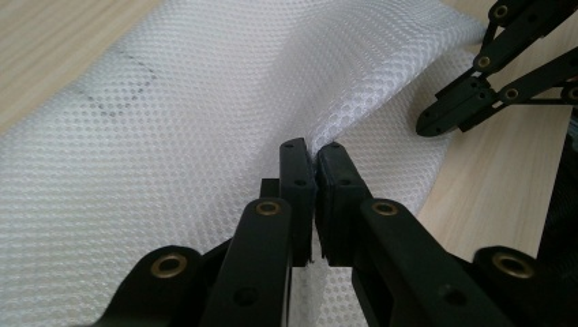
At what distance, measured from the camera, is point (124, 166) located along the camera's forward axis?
151 mm

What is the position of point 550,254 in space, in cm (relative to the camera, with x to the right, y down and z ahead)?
(17.3, 6.0, 19.5)

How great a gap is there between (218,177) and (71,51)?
0.119 metres

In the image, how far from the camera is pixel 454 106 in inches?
6.22

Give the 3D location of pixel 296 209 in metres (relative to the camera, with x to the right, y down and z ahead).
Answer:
(0.002, 0.013, 0.083)

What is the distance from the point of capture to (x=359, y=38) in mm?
144

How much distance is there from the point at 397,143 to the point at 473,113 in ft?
0.137

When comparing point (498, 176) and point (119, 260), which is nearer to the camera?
point (119, 260)

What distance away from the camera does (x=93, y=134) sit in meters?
0.151

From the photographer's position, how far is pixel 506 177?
0.183 metres

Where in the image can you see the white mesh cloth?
(205, 102)

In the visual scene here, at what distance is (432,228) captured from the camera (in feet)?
0.537

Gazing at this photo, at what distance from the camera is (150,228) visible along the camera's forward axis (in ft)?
0.466

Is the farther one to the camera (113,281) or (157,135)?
(157,135)

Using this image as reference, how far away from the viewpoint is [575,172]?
223mm

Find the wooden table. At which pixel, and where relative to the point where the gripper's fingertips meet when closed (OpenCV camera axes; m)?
[491,198], offset (0.111, 0.019, 0.064)

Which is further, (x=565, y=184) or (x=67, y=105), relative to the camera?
(x=565, y=184)

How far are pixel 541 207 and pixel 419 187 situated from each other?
8.1 cm

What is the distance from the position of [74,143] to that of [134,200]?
42 mm
